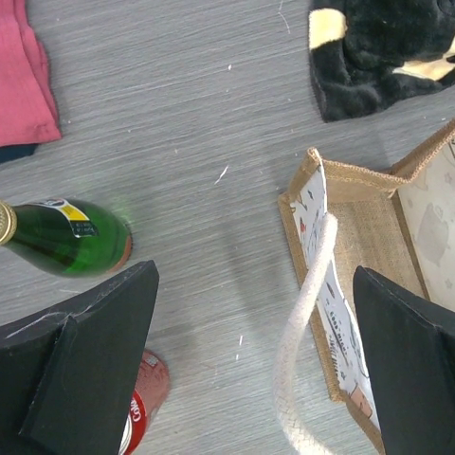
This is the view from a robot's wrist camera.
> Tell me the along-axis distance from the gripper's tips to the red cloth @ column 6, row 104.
24.1cm.
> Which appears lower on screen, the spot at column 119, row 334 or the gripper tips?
The spot at column 119, row 334.
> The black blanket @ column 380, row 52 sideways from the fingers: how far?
Right by 12.8cm.
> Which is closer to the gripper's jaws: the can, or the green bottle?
The green bottle.
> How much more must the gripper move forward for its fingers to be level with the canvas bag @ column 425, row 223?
13.9cm.
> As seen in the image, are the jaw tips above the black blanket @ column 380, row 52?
No.
